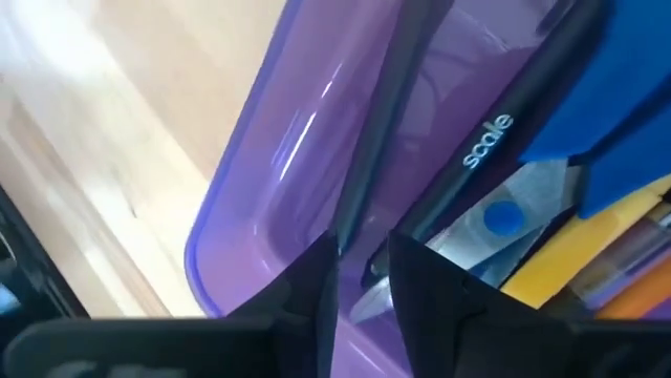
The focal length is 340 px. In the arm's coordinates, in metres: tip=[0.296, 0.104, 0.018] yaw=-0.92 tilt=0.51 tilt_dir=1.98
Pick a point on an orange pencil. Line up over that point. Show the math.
Orange pencil: pixel (642, 297)
Where the gripper would land: (396, 224)
Offset right in the image ≈ 0.072 m
Offset up in the image ≈ -0.006 m
Image right, in the arm's axes = (cos(yaw), sin(yaw)) = (cos(-0.92), sin(-0.92)) = (0.606, -0.796)
Image up, in the arm's axes = (-sin(yaw), cos(yaw)) = (0.796, 0.606)
Move = offset right × image right + offset up × image up = 0.072 × (0.606, -0.796) + (-0.006) × (0.796, 0.606) = (0.039, -0.061) m
Target = tip + move = (0.296, 0.104) + (0.039, -0.061) = (0.335, 0.043) m
Length of the move = √(0.039² + (-0.061)²) = 0.072 m
Lined up to begin with (within 0.02 m)? 0.072 ≥ 0.02, so no
